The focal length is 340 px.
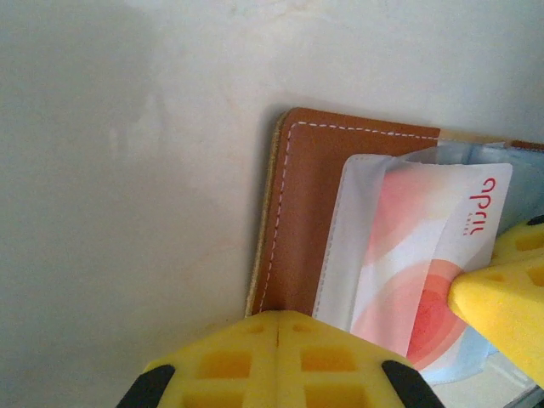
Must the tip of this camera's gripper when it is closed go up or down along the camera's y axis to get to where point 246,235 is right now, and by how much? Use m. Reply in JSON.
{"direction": "up", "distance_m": 0.027}

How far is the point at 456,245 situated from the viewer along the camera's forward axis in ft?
0.365

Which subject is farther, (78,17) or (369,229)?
(369,229)

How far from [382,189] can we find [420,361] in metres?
0.077

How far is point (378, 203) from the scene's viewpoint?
9.3cm

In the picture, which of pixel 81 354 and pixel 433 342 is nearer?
pixel 81 354

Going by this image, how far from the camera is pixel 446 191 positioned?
0.328 ft

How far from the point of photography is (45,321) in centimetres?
6.5

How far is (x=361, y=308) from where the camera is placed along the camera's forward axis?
0.341 ft

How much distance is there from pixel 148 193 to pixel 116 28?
1.17 inches

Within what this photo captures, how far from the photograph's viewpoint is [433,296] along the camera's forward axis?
0.117m

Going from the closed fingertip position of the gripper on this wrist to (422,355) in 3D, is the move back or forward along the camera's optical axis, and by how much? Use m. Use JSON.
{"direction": "forward", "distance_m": 0.032}

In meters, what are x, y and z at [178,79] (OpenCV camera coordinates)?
(-0.018, -0.023, 0.063)

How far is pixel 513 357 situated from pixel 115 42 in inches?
5.48

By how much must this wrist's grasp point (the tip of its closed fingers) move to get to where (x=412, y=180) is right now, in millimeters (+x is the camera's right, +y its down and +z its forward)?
(38, -41, 1)

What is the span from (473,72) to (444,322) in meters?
0.089

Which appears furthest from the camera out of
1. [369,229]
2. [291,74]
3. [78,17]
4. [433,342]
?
[433,342]

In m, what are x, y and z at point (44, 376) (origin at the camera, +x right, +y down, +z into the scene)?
(-0.047, 0.036, 0.068)

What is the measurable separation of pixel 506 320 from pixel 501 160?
2.10 inches

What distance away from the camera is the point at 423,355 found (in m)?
0.126

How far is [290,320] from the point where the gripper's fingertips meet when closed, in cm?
1.2

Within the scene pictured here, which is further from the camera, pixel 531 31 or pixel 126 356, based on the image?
pixel 531 31

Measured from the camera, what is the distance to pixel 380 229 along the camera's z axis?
0.317ft

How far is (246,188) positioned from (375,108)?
0.137 ft

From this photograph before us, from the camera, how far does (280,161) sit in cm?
7.7

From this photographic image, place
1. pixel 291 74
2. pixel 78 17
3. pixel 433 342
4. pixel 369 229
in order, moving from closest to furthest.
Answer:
pixel 78 17 < pixel 291 74 < pixel 369 229 < pixel 433 342

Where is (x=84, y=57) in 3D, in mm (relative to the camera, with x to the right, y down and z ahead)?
(-31, -24, 54)
